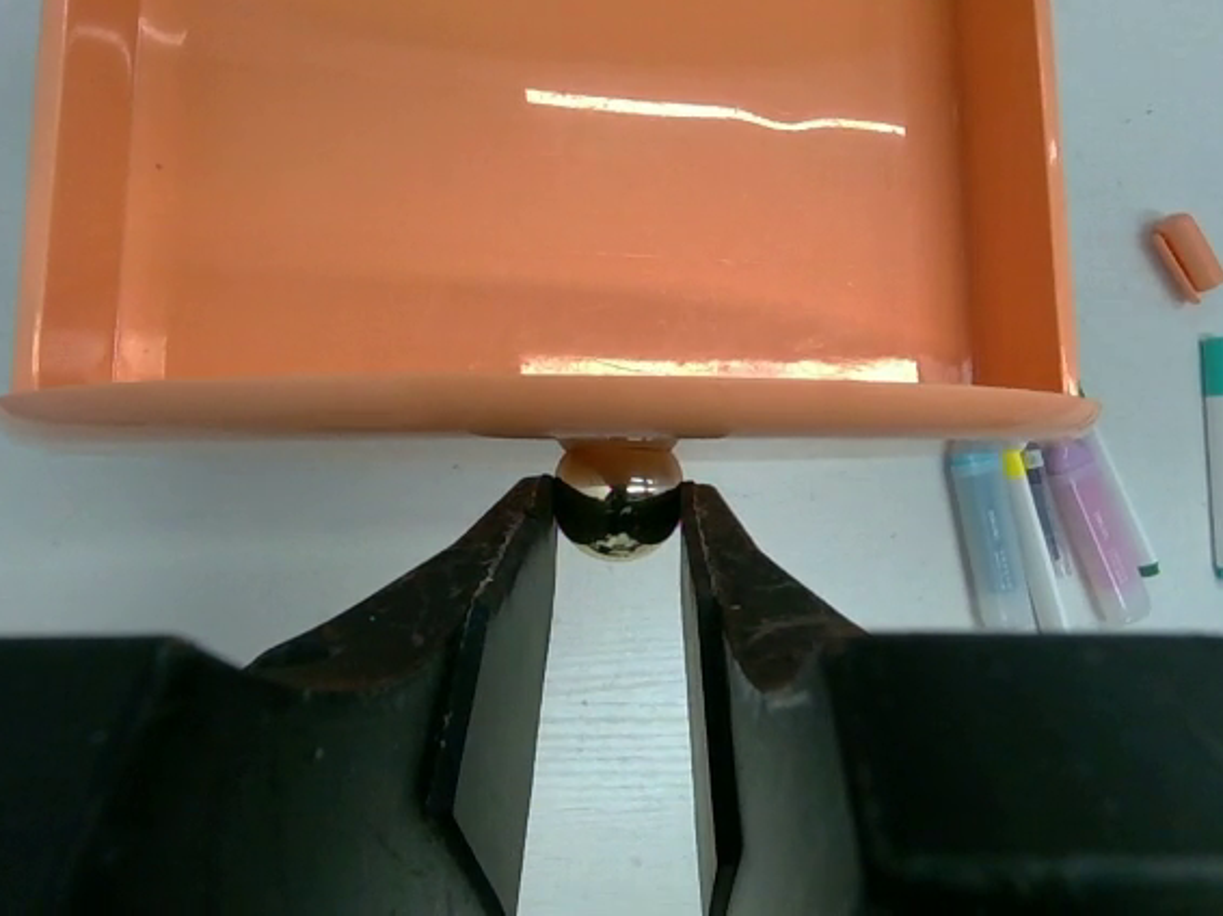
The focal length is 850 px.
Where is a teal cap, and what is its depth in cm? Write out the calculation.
Position in the image: (1219, 370)
Opposite edges: (1215, 337), (1220, 395)
Apparent span = sqrt((1220 - 1215)**2 + (395 - 337)**2) = 58 px
Physical span ~ 3.0 cm
Distance from the camera = focal length * physical span / apparent span = 850 * 3.0 / 58 = 44.0 cm
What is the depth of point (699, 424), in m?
0.130
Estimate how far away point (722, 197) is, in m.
0.193
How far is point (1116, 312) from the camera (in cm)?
42.2
